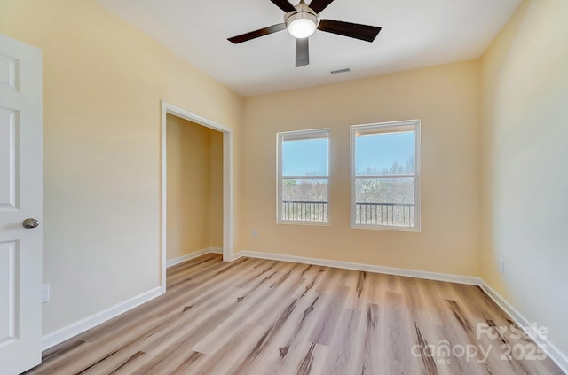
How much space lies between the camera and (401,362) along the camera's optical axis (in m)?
1.64

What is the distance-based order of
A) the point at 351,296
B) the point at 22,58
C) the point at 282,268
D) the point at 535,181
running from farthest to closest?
the point at 282,268 > the point at 351,296 > the point at 535,181 > the point at 22,58

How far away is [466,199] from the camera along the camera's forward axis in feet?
9.89

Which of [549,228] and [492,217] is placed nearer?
[549,228]

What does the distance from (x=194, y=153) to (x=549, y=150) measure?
174 inches

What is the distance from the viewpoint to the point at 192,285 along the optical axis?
2973 millimetres

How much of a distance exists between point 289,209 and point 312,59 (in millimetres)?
2284

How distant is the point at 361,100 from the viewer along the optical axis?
3.52m

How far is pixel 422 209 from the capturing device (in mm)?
3211

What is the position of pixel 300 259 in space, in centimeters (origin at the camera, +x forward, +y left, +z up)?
(389, -27, -118)

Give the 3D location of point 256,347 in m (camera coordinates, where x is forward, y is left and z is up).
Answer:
(1.79, 0.21, -1.21)

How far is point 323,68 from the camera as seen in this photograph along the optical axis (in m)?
3.24

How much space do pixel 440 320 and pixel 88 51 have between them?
3.91 meters

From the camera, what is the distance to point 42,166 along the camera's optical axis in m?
1.63

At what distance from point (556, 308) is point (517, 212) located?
822 mm

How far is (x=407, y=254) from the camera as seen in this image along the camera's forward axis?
10.7ft

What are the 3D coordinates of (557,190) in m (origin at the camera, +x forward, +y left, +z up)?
(1.66, -1.92, -0.02)

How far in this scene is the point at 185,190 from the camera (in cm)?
412

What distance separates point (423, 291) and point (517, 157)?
170 cm

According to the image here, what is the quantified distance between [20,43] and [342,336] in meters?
3.07

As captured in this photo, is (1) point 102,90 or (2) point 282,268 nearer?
(1) point 102,90

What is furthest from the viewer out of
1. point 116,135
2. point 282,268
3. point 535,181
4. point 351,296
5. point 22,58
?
point 282,268

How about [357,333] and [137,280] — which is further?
[137,280]
